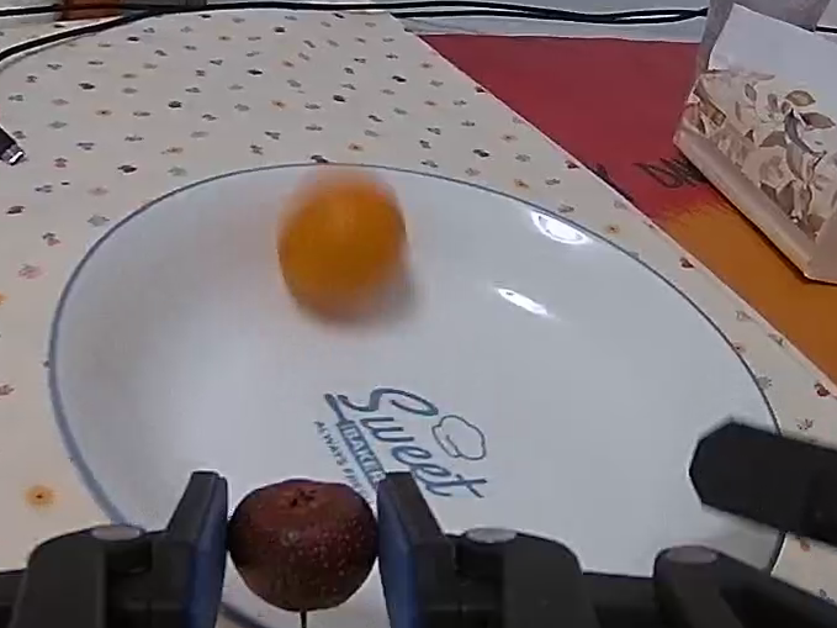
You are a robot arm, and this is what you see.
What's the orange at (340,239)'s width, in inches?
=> 1.6 inches
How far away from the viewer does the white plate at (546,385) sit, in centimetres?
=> 28.8 centimetres
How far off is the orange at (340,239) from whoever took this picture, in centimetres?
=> 28.8 centimetres
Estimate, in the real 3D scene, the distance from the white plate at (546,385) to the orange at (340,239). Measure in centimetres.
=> 8.1 centimetres
